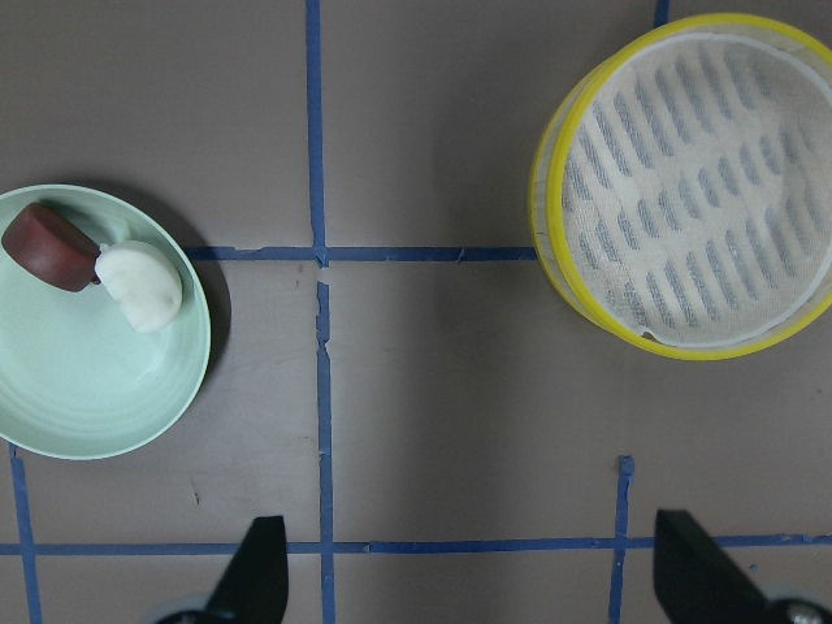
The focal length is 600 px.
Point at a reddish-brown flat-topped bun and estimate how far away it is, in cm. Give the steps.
Position in the image: (42, 241)
Edge pixels: (35, 276), (73, 225)
Size in the image = √((73 - 35)² + (276 - 225)²) = 64 px
Actual size ≈ 4.3 cm
Depth = focal length · actual size / size in the image = 600 · 4.3 / 64 = 40.3 cm
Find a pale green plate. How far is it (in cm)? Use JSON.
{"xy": [91, 389], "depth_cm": 46.3}
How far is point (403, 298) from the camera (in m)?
0.46
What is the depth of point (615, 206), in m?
0.42
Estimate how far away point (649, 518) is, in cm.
49.6
